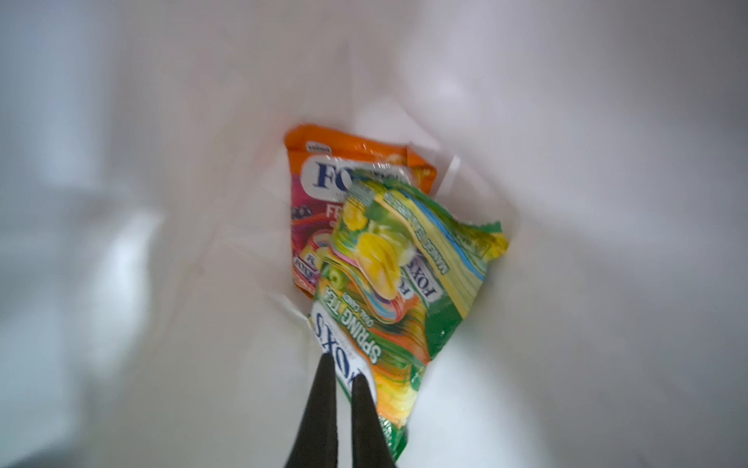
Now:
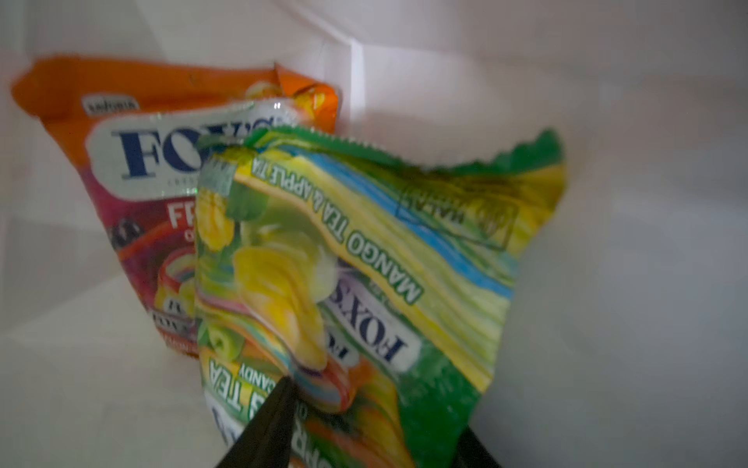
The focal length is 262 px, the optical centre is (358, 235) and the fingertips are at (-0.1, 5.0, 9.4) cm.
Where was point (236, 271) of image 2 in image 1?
[358, 243]
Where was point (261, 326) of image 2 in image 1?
[361, 275]
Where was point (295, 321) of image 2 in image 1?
[383, 274]
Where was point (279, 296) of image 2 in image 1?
[378, 261]
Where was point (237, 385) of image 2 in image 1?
[338, 302]
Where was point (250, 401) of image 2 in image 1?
[344, 312]
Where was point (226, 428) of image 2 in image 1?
[325, 324]
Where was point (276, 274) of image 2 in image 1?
[379, 250]
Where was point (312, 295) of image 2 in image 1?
[399, 262]
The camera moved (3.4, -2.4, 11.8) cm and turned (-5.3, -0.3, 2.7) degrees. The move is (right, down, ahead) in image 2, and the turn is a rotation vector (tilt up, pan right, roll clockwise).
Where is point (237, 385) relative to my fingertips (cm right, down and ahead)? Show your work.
Same point in image 1: (338, 302)
Lens distortion: small
Corrected for the turn = (338, 302) rotated by (5.3, 0.3, -2.7) degrees = (342, 278)
Disparity in y = 278 − 385 = -107 px
Pixels from centre = 278 − 235 = 43 px
Depth = (focal length × move down − pixels from centre × move ahead) ÷ disparity = (262 × (-2.4) − 43 × 11.8) ÷ (-107) = (-628.8 − 507.4) ÷ (-107) = -1136.2 ÷ (-107) = 10.6 cm
Right of the camera ≈ -4.9 cm
Down from the camera ≈ 5.6 cm
From the fingertips = (right, down, depth) − fingertips = (-4.9, 5.6, 10.6) − (-0.1, 5.0, 9.4) = (-4.8, 0.6, 1.2) cm
Between the fingers? maybe
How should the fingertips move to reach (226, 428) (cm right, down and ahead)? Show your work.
Same point in image 1: (325, 324)
Lens distortion: small
Corrected for the turn = (325, 324) rotated by (5.3, 0.3, -2.7) degrees = (331, 299)
Disparity in y = 299 − 428 = -129 px
Pixels from centre = 299 − 235 = 64 px
Depth = (focal length × move down − pixels from centre × move ahead) ÷ disparity = (262 × (-2.4) − 64 × 11.8) ÷ (-129) = (-628.8 − 755.2) ÷ (-129) = -1384 ÷ (-129) = 10.7 cm
Right of the camera ≈ -5.4 cm
Down from the camera ≈ 7.4 cm
From the fingertips = (right, down, depth) − fingertips = (-5.4, 7.4, 10.7) − (-0.1, 5.0, 9.4) = (-5.3, 2.4, 1.3) cm
Between the fingers? no
